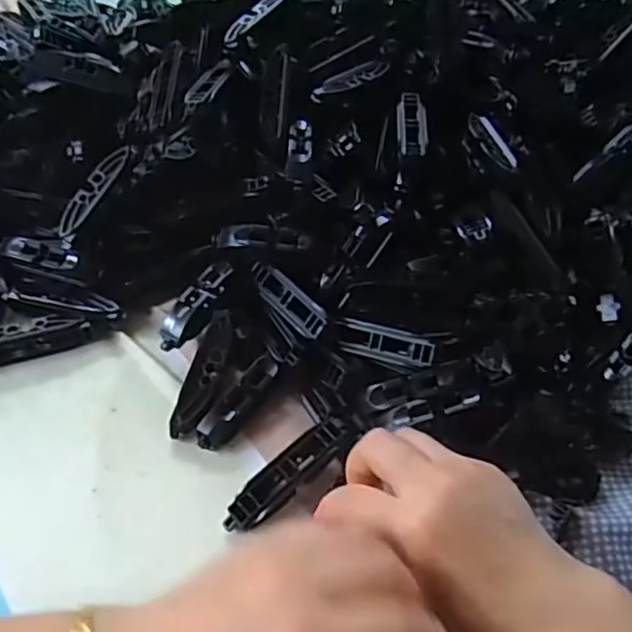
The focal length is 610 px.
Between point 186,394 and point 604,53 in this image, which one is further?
point 604,53

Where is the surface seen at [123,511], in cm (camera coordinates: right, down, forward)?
(-10.0, 10.2, 32.0)

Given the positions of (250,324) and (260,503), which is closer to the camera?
(260,503)

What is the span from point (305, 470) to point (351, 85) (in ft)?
0.872

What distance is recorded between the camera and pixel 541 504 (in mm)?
337

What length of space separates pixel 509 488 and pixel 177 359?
0.699ft

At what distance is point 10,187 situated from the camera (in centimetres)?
43.7

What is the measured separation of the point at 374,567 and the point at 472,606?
5.4cm

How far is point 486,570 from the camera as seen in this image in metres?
0.254

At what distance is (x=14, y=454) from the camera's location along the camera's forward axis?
0.341 m

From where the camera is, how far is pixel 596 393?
37.8cm

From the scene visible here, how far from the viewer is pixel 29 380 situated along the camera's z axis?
1.234ft

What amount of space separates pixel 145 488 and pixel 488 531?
0.178 metres

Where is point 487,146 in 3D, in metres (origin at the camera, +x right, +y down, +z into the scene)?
(0.115, -0.113, 0.411)

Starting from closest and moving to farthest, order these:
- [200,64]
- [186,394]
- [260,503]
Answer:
[260,503] → [186,394] → [200,64]

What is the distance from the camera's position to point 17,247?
401 millimetres

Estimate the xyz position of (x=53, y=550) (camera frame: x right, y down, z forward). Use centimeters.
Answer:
(-13.0, 11.7, 30.5)

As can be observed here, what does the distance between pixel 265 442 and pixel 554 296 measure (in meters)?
0.201

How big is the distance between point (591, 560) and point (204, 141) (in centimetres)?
34.7

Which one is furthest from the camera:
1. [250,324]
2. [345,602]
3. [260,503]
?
[250,324]

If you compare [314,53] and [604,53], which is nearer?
[314,53]

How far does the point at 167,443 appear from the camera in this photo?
34.9 cm

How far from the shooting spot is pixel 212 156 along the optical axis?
0.422m
